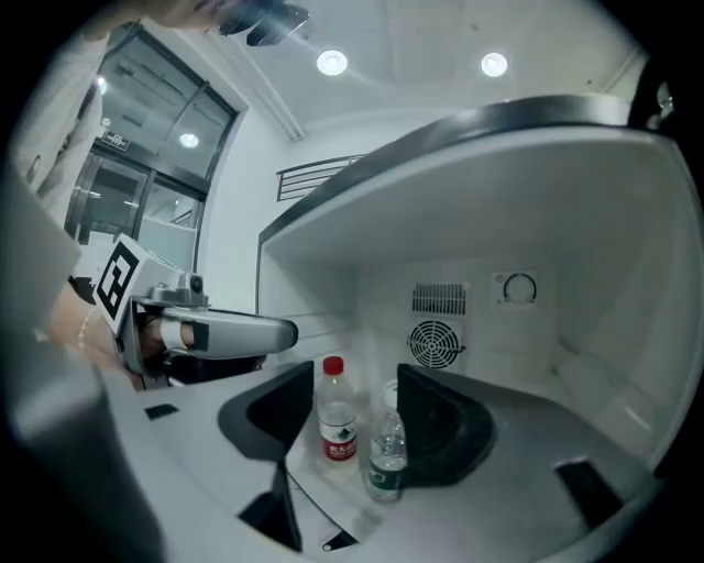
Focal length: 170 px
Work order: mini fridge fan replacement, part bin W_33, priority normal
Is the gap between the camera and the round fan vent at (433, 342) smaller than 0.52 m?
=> yes
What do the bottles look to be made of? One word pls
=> Plastic
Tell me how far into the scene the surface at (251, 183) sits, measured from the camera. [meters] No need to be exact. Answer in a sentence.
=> It's roughly 2.5 m from the lens.
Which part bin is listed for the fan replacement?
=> The part bin listed is W_33.
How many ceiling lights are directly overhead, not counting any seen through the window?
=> There are two ceiling lights overhead.
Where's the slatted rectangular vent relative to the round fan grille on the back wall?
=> The slatted vent is right above the round fan grille.
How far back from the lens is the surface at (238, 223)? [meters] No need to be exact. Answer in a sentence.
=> It's about 2.3 m away.
